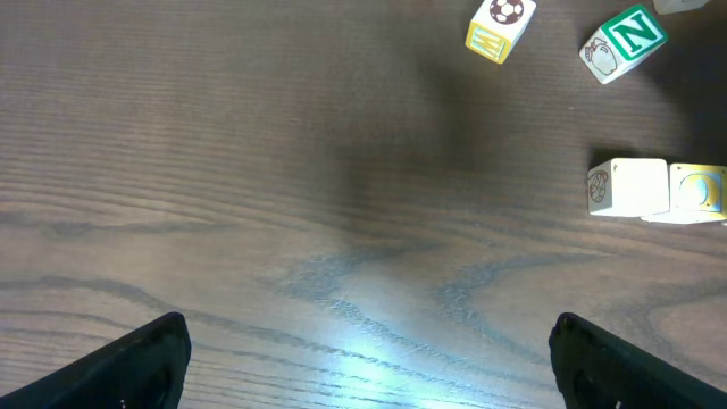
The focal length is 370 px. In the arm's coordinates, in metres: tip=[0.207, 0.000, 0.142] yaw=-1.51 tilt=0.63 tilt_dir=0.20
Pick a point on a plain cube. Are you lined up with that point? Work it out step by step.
Plain cube: at (627, 181)
Going straight down, the gripper lands at: (387, 294)
Error right in the image ~ 0.137 m
Error up in the image ~ 0.067 m
Image right, in the arm's axes = (cos(yaw), sin(yaw)) = (cos(-1.51), sin(-1.51)) = (0.061, -0.998)
Image up, in the arm's axes = (-sin(yaw), cos(yaw)) = (0.998, 0.061)
Move = error right * image right + error up * image up = 0.137 * (0.061, -0.998) + 0.067 * (0.998, 0.061) = (0.075, -0.133) m
Target = tip + move = (0.207, 0.000) + (0.075, -0.133) = (0.282, -0.133) m
Length of the move = sqrt(0.075**2 + (-0.133)**2) = 0.153 m
Lined up (within 0.02 m)? 0.153 >= 0.02, so no
